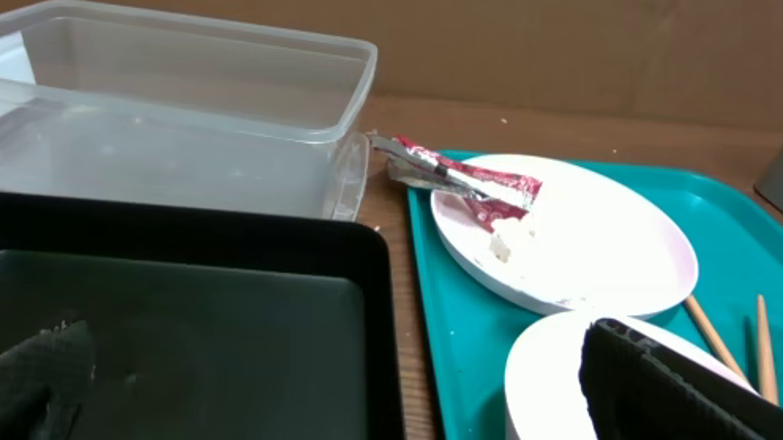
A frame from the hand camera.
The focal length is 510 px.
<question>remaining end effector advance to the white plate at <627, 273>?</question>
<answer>0.213 meters.</answer>
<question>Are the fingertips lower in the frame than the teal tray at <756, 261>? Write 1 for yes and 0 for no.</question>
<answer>1.</answer>
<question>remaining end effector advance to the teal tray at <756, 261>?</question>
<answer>0.245 meters.</answer>
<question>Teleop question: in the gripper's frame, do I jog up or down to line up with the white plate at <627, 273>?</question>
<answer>Down.</answer>
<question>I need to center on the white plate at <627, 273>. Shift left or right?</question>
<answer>Right.</answer>
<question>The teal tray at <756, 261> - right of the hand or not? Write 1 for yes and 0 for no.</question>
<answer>1</answer>
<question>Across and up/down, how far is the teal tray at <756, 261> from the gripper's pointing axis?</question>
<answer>0.321 meters to the right and 0.171 meters down.</answer>
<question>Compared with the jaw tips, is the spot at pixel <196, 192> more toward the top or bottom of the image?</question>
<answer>Top.</answer>
